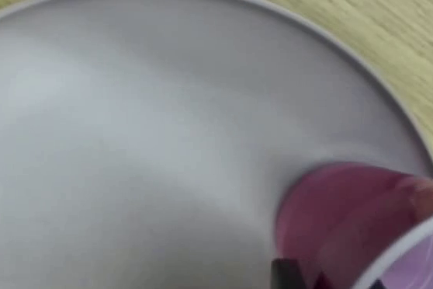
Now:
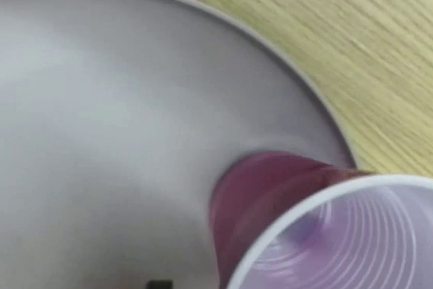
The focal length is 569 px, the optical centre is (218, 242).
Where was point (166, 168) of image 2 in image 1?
[229, 183]
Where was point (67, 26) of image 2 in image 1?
[126, 32]
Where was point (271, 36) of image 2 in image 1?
[344, 37]
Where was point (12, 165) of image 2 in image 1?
[66, 182]
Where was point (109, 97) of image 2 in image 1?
[168, 107]
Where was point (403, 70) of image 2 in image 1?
out of view
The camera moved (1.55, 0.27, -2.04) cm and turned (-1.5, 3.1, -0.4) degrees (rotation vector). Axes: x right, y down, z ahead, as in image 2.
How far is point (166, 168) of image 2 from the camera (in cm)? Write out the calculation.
Match in image 1: (229, 183)
Lens distortion: small
Without the rotation = (229, 183) rotated by (1.5, -3.1, 0.4) degrees = (199, 168)
Shift in x = 199 − 166 = 33 px
Pixels from centre = 199 − 218 = -19 px
Depth = (focal length × move right − pixels from centre × move ahead) ÷ shift = (569 × 1.55 − (-19) × (-2.04)) ÷ 33 = (881.95 − 38.76) ÷ 33 = 843.19 ÷ 33 = 25.6 cm
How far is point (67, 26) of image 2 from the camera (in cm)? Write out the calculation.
Match in image 1: (126, 32)
Lens distortion: small
Without the rotation = (126, 32) rotated by (1.5, -3.1, 0.4) degrees = (95, 12)
Shift in x = 95 − 67 = 28 px
Pixels from centre = 95 − 218 = -123 px
Depth = (focal length × move right − pixels from centre × move ahead) ÷ shift = (569 × 1.55 − (-123) × (-2.04)) ÷ 28 = (881.95 − 250.92) ÷ 28 = 631.03 ÷ 28 = 22.5 cm
